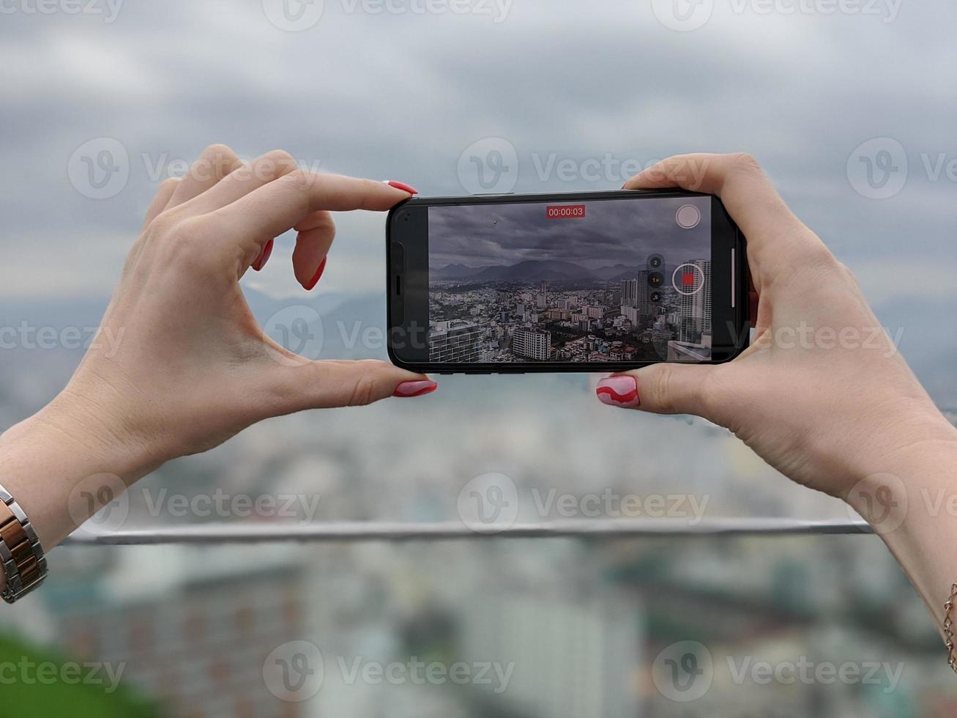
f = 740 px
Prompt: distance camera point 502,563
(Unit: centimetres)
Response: 44.9 cm

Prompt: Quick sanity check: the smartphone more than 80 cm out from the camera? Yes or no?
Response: no

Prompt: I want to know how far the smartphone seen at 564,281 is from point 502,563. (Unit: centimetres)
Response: 21.1 cm

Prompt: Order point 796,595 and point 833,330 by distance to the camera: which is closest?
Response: point 833,330

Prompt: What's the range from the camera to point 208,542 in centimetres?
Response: 45.0 cm

